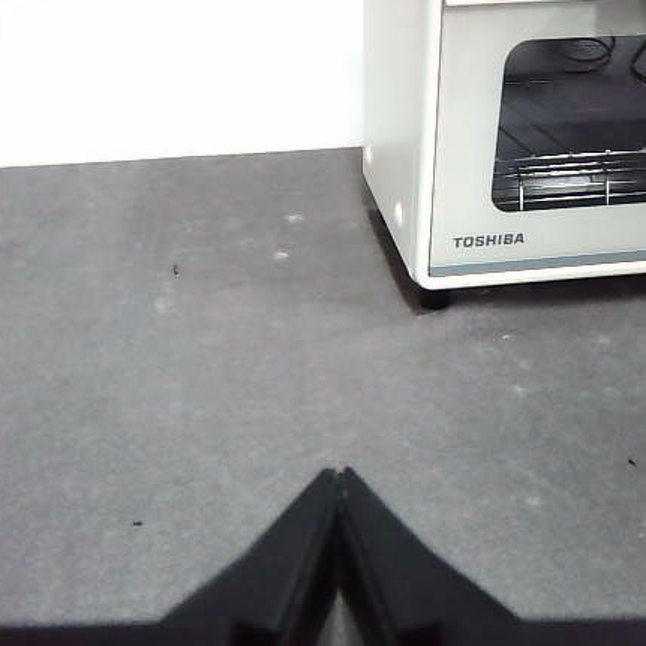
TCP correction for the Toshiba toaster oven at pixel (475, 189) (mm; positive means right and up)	76, 24
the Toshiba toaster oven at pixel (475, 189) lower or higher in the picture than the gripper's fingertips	higher
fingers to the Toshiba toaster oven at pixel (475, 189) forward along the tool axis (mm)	279
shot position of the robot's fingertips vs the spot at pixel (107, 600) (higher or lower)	higher
